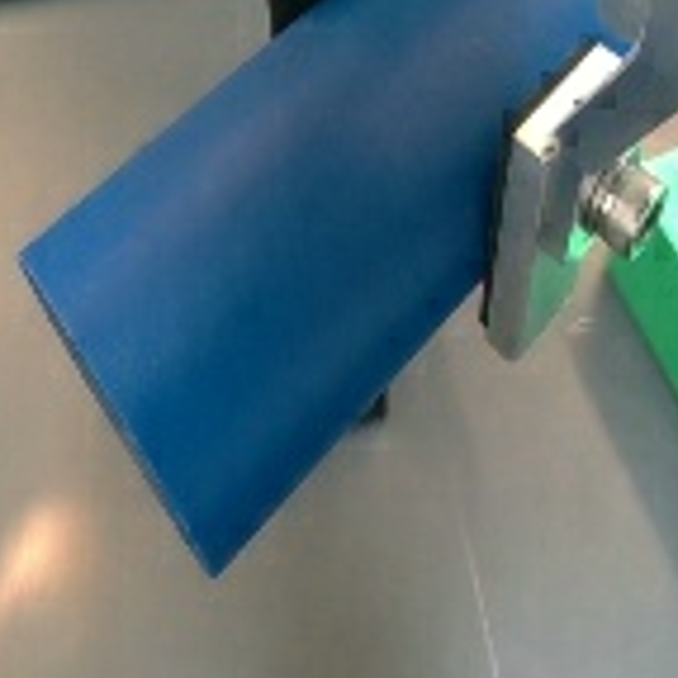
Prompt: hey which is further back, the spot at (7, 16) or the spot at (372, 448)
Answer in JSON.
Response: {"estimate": "spot at (7, 16)"}

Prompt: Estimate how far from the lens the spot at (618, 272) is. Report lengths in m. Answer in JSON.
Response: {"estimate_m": 0.358}

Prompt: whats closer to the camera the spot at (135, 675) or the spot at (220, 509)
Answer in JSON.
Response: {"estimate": "spot at (220, 509)"}

